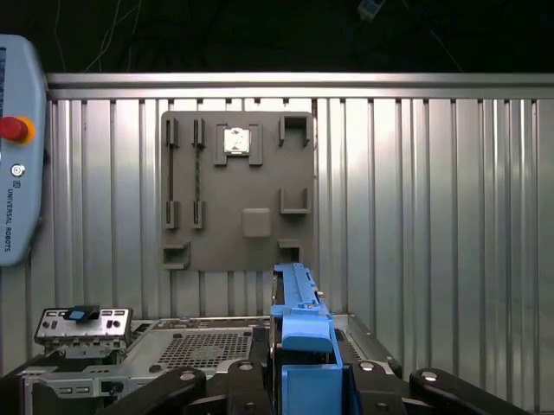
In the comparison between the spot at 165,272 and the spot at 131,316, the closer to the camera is the spot at 131,316.
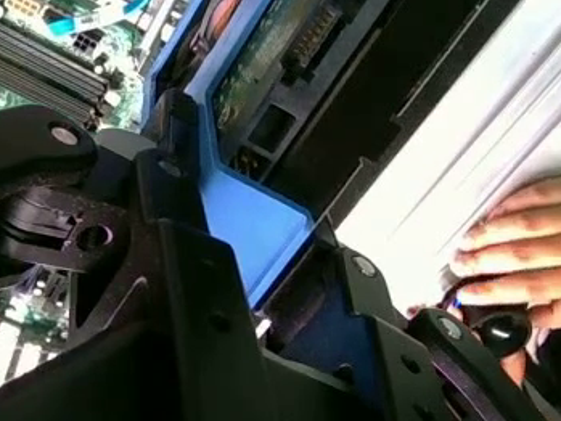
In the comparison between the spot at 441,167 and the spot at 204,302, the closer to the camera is the spot at 204,302.
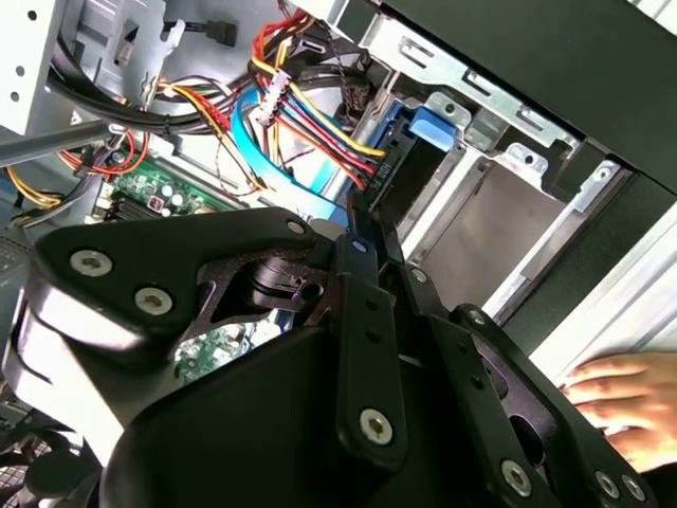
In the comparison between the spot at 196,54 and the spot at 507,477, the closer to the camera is the spot at 507,477.
